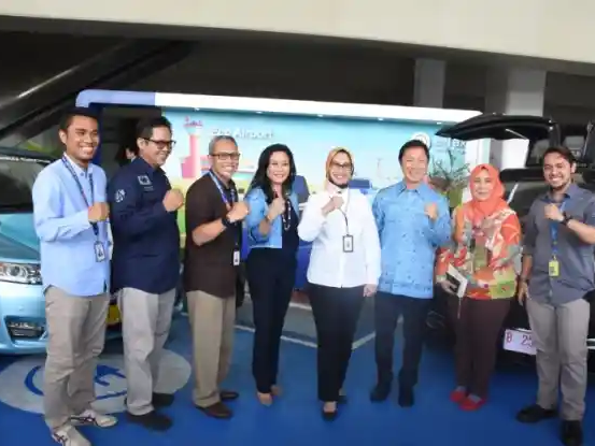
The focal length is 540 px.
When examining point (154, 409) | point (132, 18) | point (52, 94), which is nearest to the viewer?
point (154, 409)

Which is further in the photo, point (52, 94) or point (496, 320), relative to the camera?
point (52, 94)

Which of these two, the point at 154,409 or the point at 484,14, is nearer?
the point at 154,409

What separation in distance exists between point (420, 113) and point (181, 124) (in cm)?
230

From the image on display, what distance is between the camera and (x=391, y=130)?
538 cm

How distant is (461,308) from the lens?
10.6ft

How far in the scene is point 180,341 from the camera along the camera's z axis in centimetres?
425

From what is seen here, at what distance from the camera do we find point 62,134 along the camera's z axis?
8.46ft

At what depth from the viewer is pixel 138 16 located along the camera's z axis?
6.60 meters

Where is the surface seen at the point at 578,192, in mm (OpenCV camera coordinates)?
(1478, -159, 2815)

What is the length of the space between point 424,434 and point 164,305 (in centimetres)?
156

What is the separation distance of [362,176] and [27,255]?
3186 millimetres

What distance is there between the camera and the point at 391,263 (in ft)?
10.2

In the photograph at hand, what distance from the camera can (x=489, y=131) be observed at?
13.2ft

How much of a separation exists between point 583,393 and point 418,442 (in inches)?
36.1

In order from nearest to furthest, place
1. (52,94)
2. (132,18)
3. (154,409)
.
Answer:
1. (154,409)
2. (132,18)
3. (52,94)

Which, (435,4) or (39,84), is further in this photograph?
(39,84)

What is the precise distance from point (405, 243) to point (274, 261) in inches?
29.7

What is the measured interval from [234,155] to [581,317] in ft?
6.58

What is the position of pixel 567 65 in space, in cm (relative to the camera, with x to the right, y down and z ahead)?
(392, -230, 777)

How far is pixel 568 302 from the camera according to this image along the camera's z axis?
9.04 feet

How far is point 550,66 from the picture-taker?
791 cm

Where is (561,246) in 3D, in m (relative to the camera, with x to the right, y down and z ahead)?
(1.39, 0.12, 2.81)
